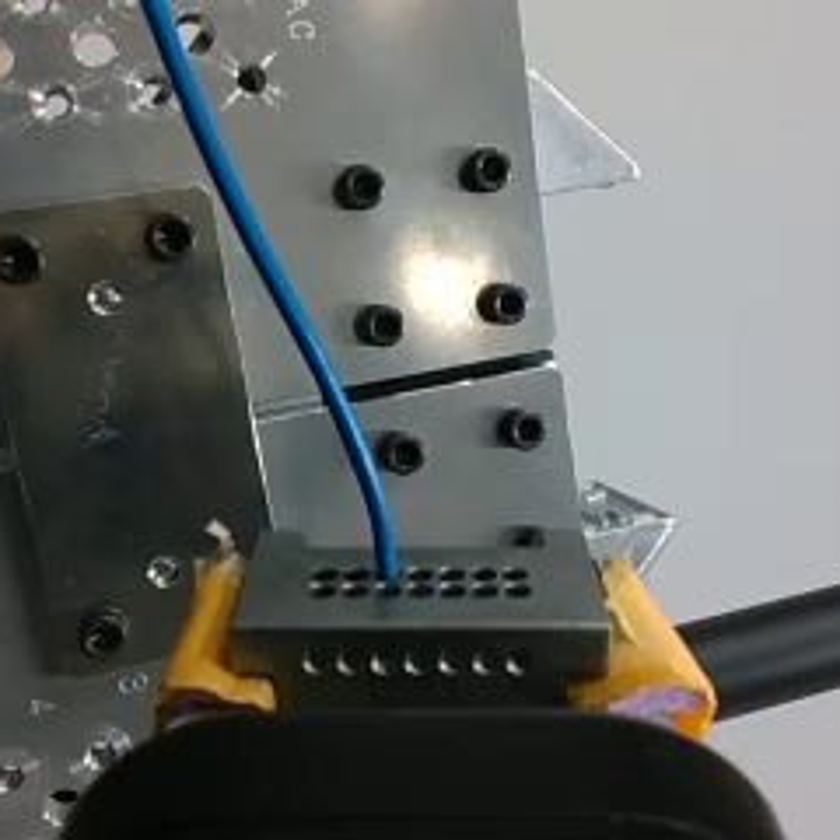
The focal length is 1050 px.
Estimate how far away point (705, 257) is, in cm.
28.9
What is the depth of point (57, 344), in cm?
21.7
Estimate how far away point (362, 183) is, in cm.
23.1
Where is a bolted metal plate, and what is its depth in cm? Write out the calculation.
Pixel: (106, 327)
Endpoints: (16, 448), (246, 405)
Size in the image = sqrt((246 - 16)^2 + (448 - 405)^2) = 234 px
True size: about 4.8 cm
Distance = focal length * true size / size in the image = 1050 * 4.8 / 234 = 21.5 cm
